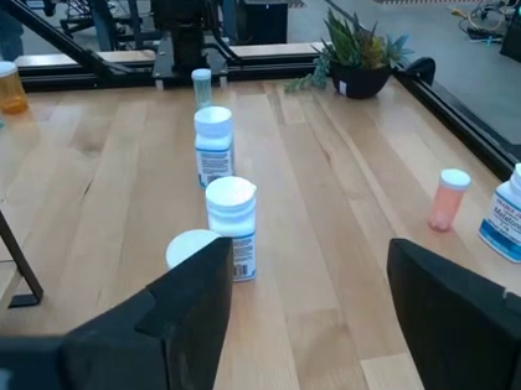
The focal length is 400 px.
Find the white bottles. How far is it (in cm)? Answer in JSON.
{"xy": [232, 223], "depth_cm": 31.6}
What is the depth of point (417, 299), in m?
0.088
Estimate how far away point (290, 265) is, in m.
0.368
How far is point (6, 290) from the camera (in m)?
0.289
